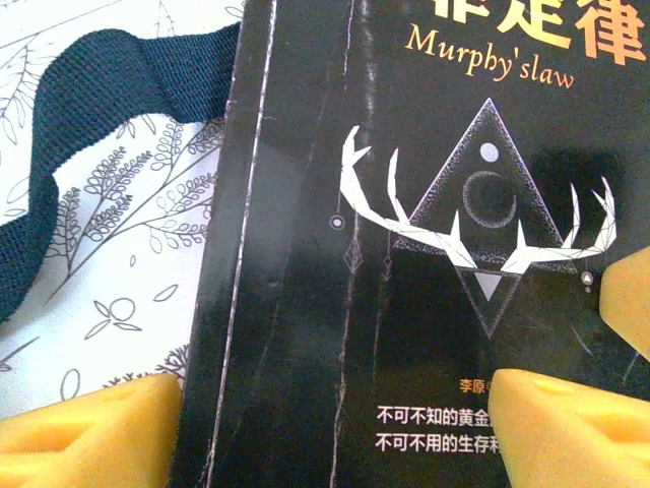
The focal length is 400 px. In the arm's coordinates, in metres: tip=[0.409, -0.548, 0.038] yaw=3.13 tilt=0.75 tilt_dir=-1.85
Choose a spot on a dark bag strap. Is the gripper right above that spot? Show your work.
Dark bag strap: at (81, 113)
Going straight down, the gripper lands at: (336, 389)
Gap right in the image ≈ -0.063 m
Gap up in the image ≈ 0.064 m
Image right, in the arm's axes = (cos(yaw), sin(yaw)) = (cos(3.13), sin(3.13)) = (-1.000, 0.012)
Image up, in the arm's axes = (-sin(yaw), cos(yaw)) = (-0.012, -1.000)
Move = gap right × image right + gap up × image up = -0.063 × (-1.000, 0.012) + 0.064 × (-0.012, -1.000) = (0.062, -0.065) m
New position = tip + move = (0.409, -0.548) + (0.062, -0.065) = (0.471, -0.613) m
Length of the move = √(0.062² + (-0.065)²) = 0.090 m
Lined up (within 0.02 m)? 0.090 ≥ 0.02, so no
